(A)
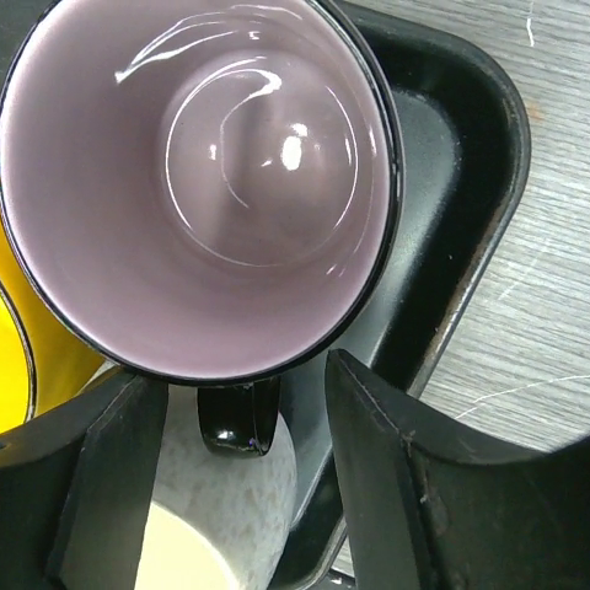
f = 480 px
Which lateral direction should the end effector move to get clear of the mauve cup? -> Right
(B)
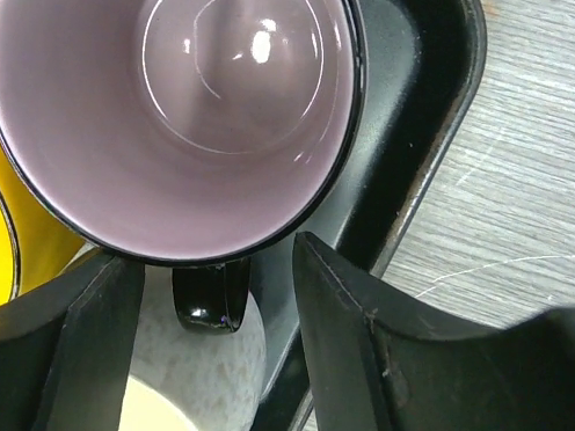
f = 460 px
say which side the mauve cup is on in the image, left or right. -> Left
